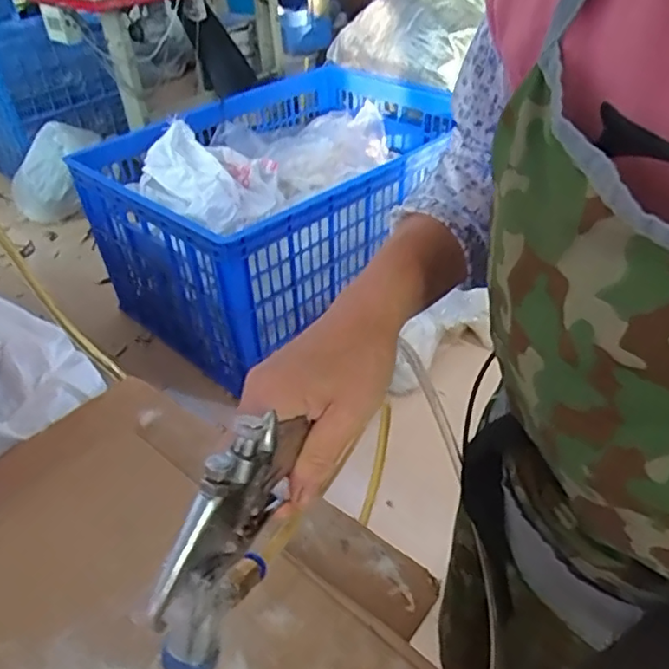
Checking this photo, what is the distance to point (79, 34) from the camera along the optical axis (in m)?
2.210

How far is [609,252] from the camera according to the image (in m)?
0.212

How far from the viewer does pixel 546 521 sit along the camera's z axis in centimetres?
37.0

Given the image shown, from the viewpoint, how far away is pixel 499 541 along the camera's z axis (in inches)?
18.67

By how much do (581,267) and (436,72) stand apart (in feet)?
5.914

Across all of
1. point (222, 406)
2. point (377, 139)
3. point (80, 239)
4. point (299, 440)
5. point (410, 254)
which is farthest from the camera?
point (80, 239)

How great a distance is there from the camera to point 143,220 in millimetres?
1481

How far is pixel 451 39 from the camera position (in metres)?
1.808

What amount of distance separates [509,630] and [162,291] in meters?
1.284

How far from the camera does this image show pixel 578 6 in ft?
0.733

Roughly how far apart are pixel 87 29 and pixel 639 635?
256.7 centimetres

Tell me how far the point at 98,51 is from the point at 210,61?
448 millimetres

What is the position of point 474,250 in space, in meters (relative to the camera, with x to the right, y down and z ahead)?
(0.088, -0.053, 0.380)

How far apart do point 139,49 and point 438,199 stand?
224.1cm

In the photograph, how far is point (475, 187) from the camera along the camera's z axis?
380 mm

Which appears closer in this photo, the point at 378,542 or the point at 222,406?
the point at 378,542

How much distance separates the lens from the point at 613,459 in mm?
247

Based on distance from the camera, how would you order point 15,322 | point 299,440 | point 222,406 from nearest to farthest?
point 299,440, point 15,322, point 222,406

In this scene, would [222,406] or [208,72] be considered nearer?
[222,406]

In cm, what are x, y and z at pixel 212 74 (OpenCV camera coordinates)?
(-48.6, -103.6, 239.8)

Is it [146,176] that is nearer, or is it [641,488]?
[641,488]

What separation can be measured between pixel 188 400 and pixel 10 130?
1.537 metres

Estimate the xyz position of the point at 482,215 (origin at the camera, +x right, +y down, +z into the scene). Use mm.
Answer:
(92, -74, 375)
